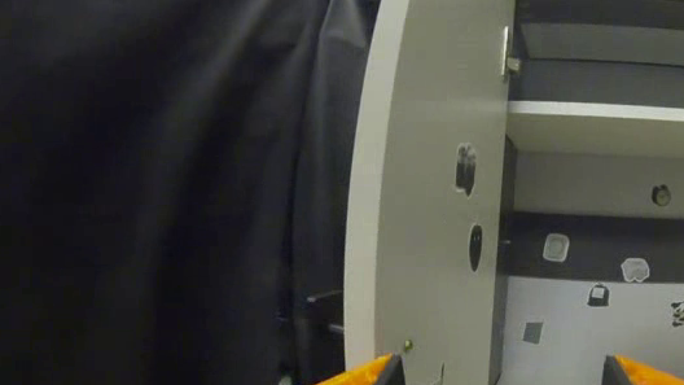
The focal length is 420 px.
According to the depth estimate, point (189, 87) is 58 cm from the camera.
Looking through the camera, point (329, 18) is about 83 cm away.
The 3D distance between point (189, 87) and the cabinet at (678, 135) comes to 67 cm.
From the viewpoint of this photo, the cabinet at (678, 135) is 35 cm away.
